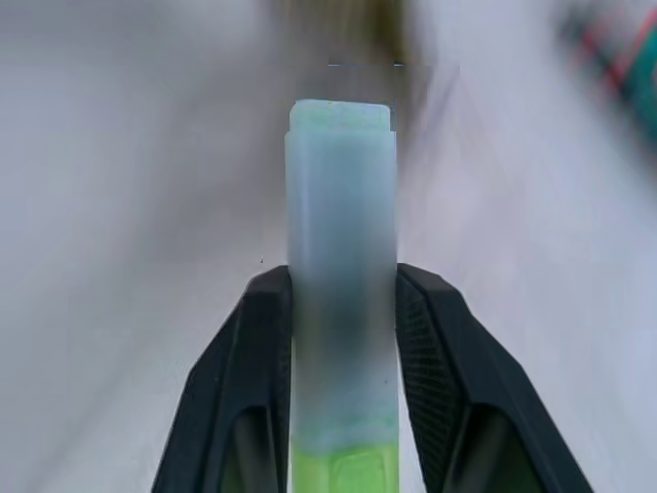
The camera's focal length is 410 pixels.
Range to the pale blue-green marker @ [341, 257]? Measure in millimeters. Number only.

89

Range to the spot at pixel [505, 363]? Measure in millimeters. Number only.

63

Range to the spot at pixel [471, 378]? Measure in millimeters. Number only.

60

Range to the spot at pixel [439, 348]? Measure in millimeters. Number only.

65

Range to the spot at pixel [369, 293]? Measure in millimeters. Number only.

91

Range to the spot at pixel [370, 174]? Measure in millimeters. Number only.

91

